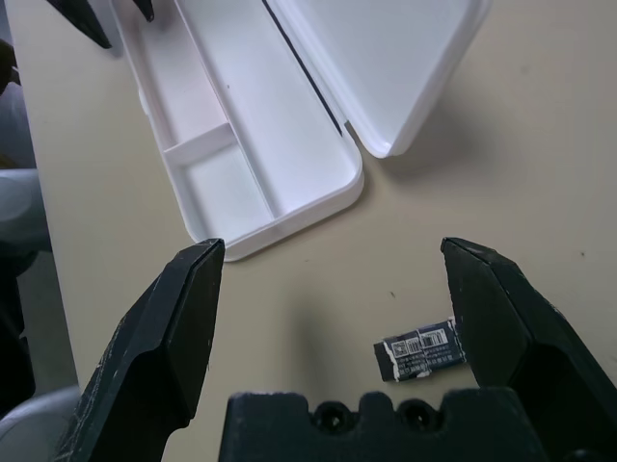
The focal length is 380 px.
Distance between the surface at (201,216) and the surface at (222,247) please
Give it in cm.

Close to 7.1cm.

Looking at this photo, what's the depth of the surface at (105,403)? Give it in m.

Maybe 0.064m.

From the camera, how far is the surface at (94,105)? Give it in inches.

It's about 8.8in away.

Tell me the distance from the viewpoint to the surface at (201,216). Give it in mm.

184mm from the camera.

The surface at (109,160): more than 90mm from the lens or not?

yes

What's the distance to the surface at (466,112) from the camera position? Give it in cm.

18.3cm or so.

